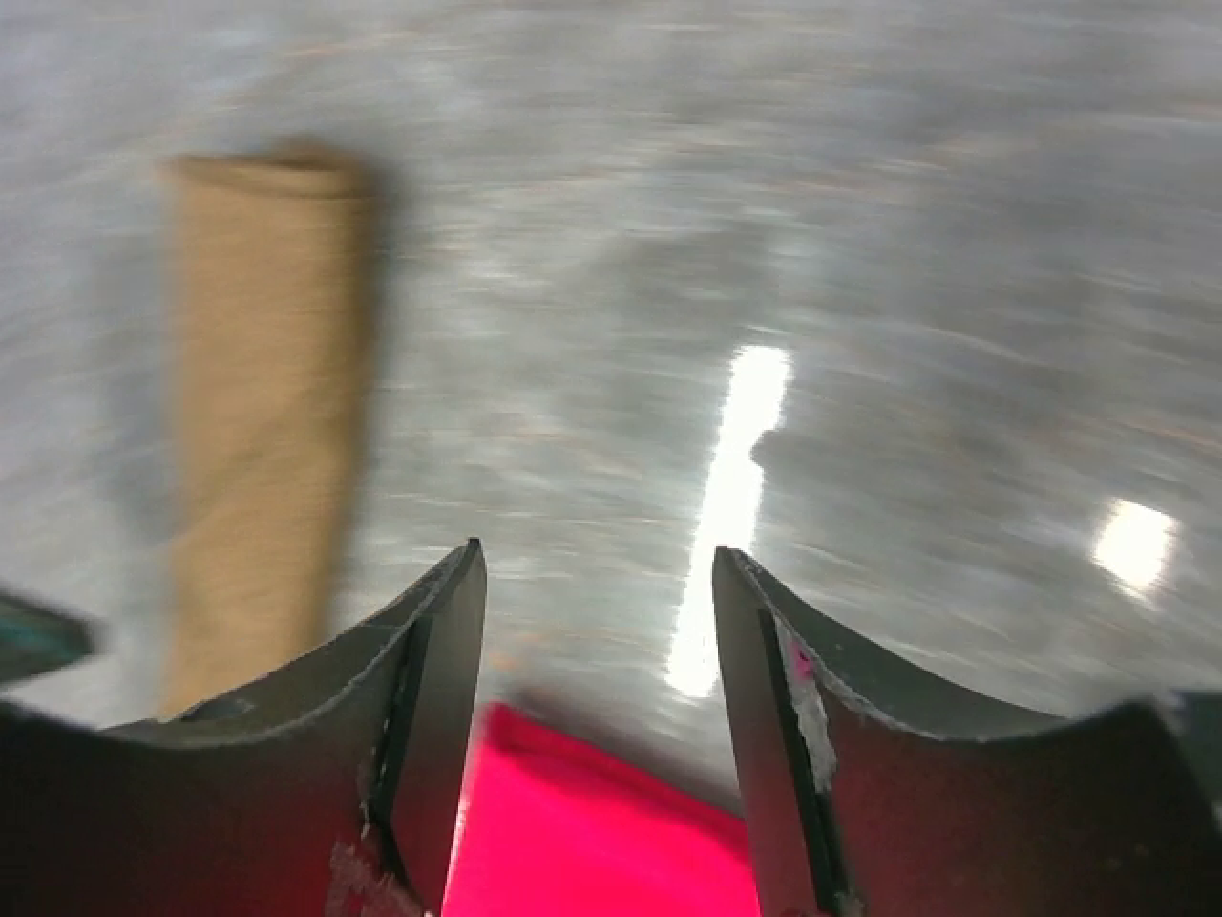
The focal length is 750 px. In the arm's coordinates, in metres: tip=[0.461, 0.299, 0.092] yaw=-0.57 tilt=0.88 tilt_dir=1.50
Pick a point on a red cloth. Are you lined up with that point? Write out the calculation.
Red cloth: at (569, 831)
Spot straight below the gripper: (730, 504)
Error right in the image ≈ -0.043 m
Error up in the image ≈ -0.102 m
Image right, in the arm's axes = (cos(yaw), sin(yaw)) = (cos(-0.57), sin(-0.57)) = (0.842, -0.540)
Image up, in the arm's axes = (-sin(yaw), cos(yaw)) = (0.540, 0.842)
Move = error right × image right + error up × image up = -0.043 × (0.842, -0.540) + (-0.102) × (0.540, 0.842) = (-0.091, -0.063) m
Goal = tip + move = (0.461, 0.299) + (-0.091, -0.063) = (0.370, 0.236) m
Distance to move = √((-0.091)² + (-0.063)²) = 0.111 m
Lined up (within 0.02 m)? 0.111 ≥ 0.02, so no
